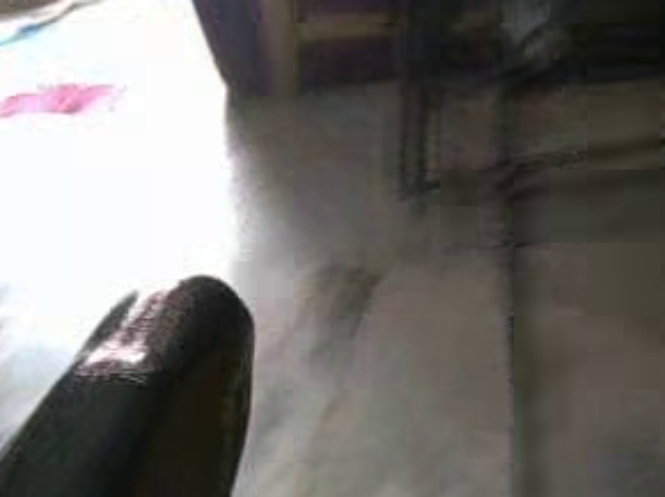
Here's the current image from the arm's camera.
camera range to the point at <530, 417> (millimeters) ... 823
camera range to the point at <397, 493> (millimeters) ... 1029
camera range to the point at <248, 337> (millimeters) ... 106
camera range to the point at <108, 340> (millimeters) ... 85
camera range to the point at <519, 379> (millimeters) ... 818
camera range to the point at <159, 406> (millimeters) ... 75
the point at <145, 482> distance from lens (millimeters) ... 70
